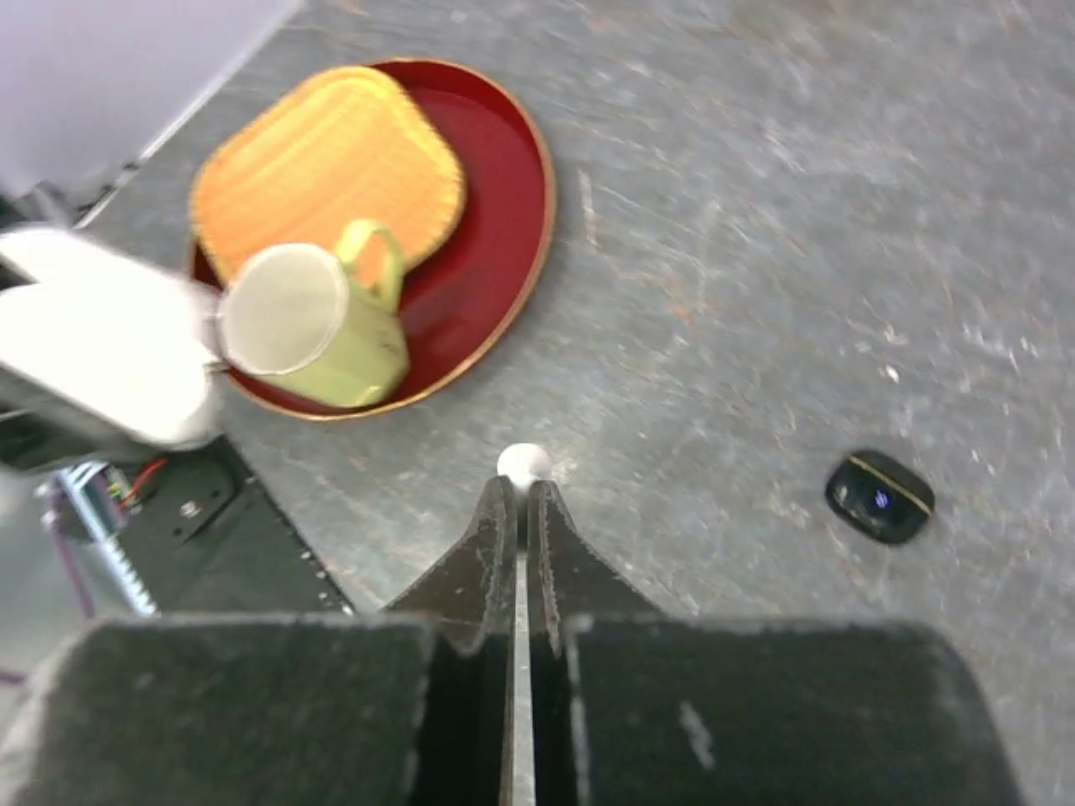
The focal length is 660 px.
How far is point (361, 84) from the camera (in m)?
0.525
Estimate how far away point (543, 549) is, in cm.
10.1
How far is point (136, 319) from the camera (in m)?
0.175
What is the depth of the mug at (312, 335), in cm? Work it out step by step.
Actual size ~ 9.7 cm
Edge pixels: (308, 243), (316, 402)
Size in pixels = sqrt((316 - 308)**2 + (402 - 243)**2) = 159 px
Depth = focal length * actual size / size in pixels = 660 * 9.7 / 159 = 40.3 cm
